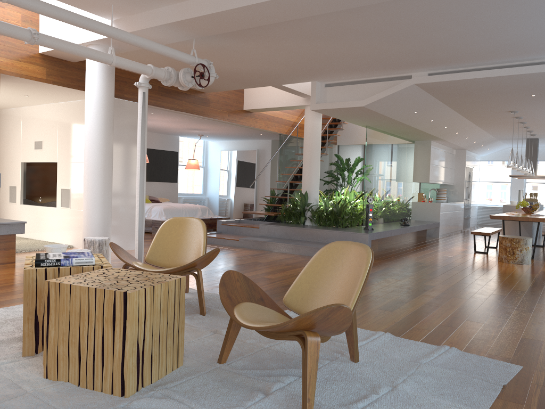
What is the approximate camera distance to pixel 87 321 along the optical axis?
235 cm

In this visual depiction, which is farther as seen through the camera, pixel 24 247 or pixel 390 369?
pixel 24 247

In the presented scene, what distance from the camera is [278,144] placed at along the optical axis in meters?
13.3

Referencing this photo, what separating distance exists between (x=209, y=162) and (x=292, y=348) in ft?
38.0

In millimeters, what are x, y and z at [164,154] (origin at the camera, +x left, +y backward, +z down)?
(2882, -12557, -1338)

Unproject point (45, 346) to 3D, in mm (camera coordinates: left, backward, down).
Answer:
(1185, -2463, 740)

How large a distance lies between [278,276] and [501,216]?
4.40m

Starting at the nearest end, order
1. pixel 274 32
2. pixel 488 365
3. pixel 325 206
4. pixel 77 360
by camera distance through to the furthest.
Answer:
pixel 77 360, pixel 488 365, pixel 274 32, pixel 325 206

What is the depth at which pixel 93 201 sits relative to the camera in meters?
5.52

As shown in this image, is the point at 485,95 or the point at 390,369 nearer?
the point at 390,369

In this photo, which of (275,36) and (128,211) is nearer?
(275,36)

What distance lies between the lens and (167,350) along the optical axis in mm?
2565

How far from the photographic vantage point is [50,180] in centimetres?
776

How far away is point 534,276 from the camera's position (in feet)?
20.2

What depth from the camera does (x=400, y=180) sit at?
34.8 feet

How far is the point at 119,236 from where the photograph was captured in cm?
710

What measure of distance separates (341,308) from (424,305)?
2.53 meters

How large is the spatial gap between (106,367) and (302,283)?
1174mm

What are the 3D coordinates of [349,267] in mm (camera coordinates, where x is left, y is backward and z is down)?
(-444, -2705, 358)

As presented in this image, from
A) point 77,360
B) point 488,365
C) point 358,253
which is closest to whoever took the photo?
point 77,360

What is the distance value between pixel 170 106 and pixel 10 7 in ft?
8.90

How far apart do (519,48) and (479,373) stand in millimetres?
4080

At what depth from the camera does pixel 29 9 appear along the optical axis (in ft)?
12.2
